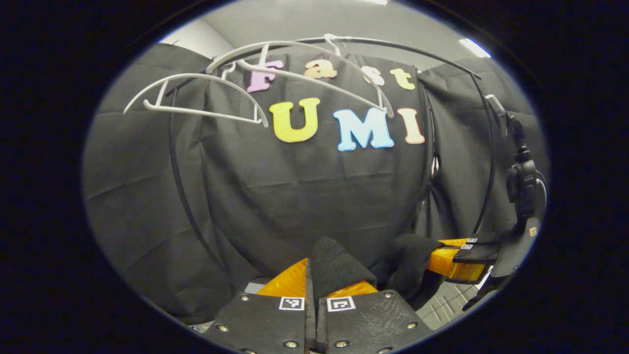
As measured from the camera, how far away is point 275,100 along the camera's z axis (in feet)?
2.975

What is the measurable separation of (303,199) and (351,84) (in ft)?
3.128

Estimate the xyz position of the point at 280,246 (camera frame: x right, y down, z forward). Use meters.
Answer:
(-0.223, 0.508, 0.927)

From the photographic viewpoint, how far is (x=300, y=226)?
0.911 m

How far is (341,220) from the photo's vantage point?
0.884 metres

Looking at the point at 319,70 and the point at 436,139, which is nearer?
the point at 436,139

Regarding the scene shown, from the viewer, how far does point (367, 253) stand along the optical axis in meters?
0.856

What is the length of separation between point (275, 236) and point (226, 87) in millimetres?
1290

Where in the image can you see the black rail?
(393,45)

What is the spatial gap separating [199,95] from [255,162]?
2.583ft

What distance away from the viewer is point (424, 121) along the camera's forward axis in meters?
0.804

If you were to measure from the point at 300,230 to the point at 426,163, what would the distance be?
924mm

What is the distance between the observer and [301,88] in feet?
2.967

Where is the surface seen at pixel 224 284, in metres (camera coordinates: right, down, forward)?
(-0.665, 0.894, 0.756)

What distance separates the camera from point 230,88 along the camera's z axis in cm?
87.5

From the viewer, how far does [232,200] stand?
89.9cm
